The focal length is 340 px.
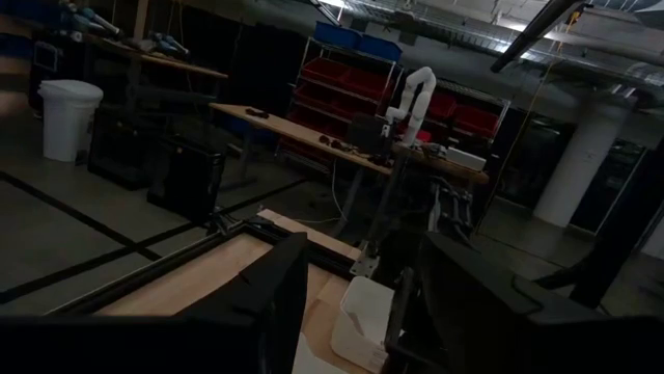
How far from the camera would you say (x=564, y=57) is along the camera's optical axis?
3855mm

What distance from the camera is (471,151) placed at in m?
2.74

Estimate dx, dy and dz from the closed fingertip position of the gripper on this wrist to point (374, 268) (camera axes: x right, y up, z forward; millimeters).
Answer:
(86, -171, 709)

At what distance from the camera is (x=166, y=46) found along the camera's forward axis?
3.58 meters

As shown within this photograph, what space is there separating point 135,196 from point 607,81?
5.30m

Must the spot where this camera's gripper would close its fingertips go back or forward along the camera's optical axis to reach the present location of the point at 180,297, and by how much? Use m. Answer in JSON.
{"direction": "forward", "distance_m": 0.453}

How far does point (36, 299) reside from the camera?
146.4 centimetres

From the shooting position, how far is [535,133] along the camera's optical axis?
177.57 inches

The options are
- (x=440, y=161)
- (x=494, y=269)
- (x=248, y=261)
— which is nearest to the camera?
(x=494, y=269)

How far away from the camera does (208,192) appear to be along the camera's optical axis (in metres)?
2.50

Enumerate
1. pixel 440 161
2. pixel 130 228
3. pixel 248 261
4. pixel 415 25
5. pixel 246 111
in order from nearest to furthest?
pixel 248 261
pixel 130 228
pixel 440 161
pixel 246 111
pixel 415 25

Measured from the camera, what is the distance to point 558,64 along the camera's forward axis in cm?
409.3

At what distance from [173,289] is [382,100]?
11.708ft

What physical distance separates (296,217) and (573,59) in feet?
11.99

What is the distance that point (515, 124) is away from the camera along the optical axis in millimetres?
4381

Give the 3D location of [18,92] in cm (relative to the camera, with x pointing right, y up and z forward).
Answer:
(-343.0, 105.4, 361.0)

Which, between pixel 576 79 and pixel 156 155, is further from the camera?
pixel 576 79

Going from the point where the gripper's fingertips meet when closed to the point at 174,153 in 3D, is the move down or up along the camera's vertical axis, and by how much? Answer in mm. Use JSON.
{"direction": "up", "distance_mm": 292}

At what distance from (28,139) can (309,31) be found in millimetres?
3089

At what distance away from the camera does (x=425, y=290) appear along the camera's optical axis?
0.321 ft

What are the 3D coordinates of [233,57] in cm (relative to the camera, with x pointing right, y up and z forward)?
(-127.7, 168.4, 425.3)

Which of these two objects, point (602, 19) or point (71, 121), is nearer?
point (71, 121)

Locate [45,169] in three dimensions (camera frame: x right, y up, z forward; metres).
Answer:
(-2.208, 0.156, 2.536)

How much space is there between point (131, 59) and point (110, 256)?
2.15 meters

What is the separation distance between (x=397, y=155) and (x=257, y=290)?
2611 mm

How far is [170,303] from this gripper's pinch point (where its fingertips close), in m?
0.54

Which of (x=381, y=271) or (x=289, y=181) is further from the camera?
(x=289, y=181)
